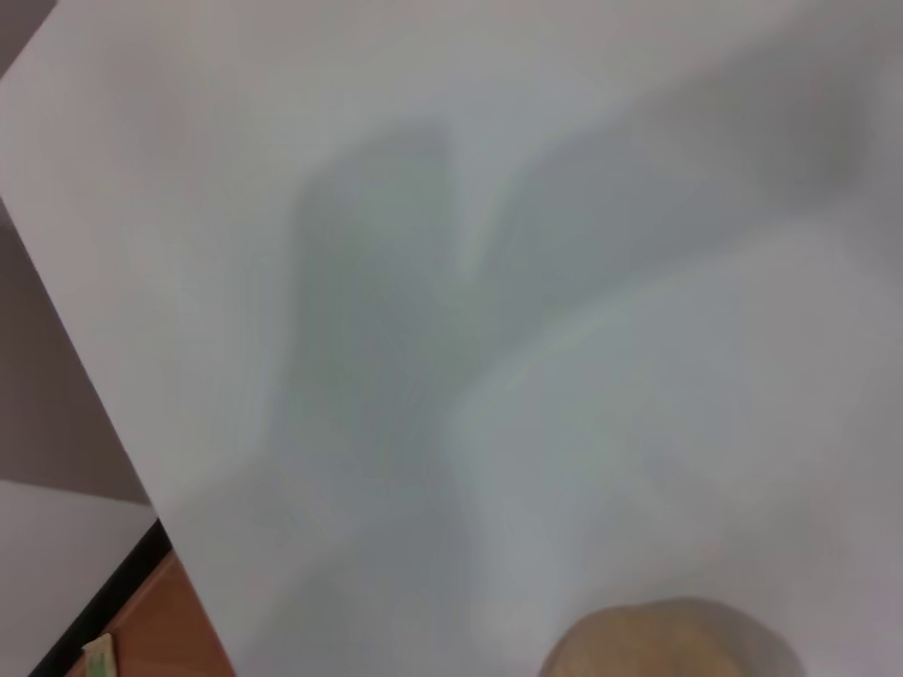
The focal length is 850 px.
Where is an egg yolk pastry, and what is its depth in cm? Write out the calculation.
Pixel: (670, 642)
Opposite edges: (563, 636), (780, 636)
Size in pixels = 780 - 563 = 217 px
Actual size: about 5.8 cm
Distance = focal length * actual size / size in pixels = 850 * 5.8 / 217 = 22.7 cm
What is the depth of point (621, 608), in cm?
24.3
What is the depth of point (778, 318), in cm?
24.7
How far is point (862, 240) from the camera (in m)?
0.24
